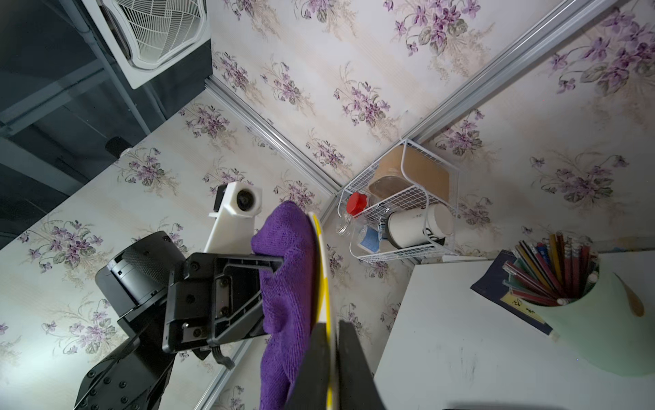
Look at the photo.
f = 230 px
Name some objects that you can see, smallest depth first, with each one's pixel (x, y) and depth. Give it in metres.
colored pencil: [585, 255]; 0.302 m
colored pencil: [577, 290]; 0.334 m
colored pencil: [509, 268]; 0.370 m
white wire rack: [415, 196]; 0.479 m
brown cardboard box: [388, 180]; 0.481 m
white mug: [405, 229]; 0.484 m
dark blue book: [491, 286]; 0.544 m

